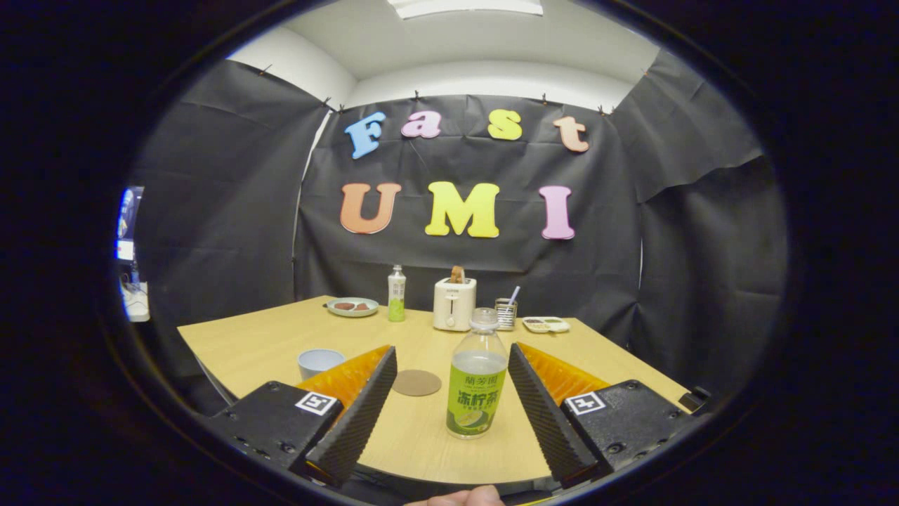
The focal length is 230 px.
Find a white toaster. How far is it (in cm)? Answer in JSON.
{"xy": [454, 303], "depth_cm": 64.8}
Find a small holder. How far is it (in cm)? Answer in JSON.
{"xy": [506, 313], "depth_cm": 65.3}
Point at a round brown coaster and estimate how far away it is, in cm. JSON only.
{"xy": [416, 382], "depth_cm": 33.9}
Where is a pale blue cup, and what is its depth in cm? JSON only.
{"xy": [319, 362], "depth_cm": 24.4}
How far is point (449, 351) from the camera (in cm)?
49.8
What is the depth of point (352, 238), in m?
0.999
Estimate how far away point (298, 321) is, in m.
0.559
